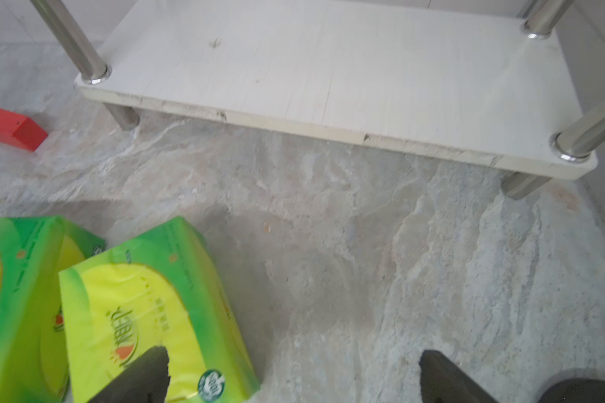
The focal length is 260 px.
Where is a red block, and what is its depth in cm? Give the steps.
Pixel: (8, 127)
Edges: (6, 143), (15, 113)
Apparent size = √((15 - 6)² + (143 - 113)²) = 31 px
Actual size ≈ 3.6 cm
Depth = focal length × actual size / apparent size = 260 × 3.6 / 31 = 30.2 cm
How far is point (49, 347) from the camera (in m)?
0.203
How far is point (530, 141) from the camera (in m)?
0.231
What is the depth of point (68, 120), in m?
0.355
